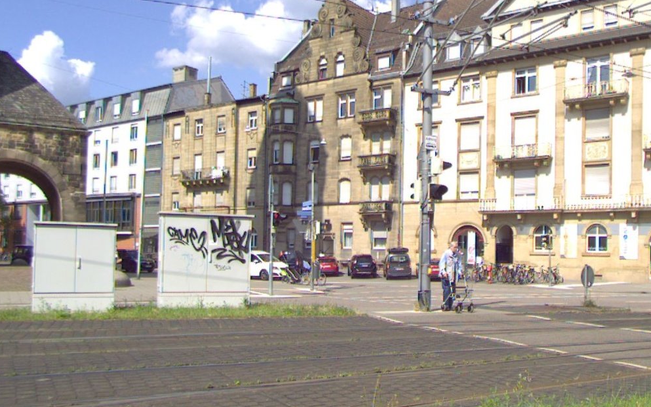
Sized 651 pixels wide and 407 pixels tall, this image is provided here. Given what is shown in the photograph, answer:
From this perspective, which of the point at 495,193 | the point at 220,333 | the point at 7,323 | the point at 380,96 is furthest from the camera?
the point at 380,96

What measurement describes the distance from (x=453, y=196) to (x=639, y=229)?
13.4 m

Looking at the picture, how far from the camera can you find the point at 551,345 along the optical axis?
376 inches

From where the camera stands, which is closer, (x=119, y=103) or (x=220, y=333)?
(x=220, y=333)

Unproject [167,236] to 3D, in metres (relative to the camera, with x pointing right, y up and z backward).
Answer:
(-3.44, -0.70, -14.29)

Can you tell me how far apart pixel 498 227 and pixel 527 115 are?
806cm

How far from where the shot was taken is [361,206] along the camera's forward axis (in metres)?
52.6

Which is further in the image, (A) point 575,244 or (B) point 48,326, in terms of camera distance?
(A) point 575,244

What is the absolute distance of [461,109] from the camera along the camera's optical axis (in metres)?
48.7

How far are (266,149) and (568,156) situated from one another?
28199 mm

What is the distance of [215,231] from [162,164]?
5783 centimetres

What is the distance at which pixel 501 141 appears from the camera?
46.4m

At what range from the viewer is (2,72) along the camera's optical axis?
105 ft

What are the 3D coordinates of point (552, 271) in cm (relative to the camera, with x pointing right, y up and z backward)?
(1433, -411, -3988)

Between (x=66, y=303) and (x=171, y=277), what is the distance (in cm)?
215

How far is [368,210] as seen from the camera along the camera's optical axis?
53233 millimetres

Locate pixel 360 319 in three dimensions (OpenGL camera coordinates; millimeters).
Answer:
(698, -2225, -12807)

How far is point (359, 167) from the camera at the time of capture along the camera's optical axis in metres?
53.3

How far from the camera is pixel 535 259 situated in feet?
145

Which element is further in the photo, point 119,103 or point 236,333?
point 119,103

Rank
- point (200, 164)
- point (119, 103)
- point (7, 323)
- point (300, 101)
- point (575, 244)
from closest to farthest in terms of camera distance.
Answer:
point (7, 323) → point (575, 244) → point (300, 101) → point (200, 164) → point (119, 103)

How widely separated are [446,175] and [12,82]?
30.0m

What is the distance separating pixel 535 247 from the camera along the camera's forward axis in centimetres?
4419
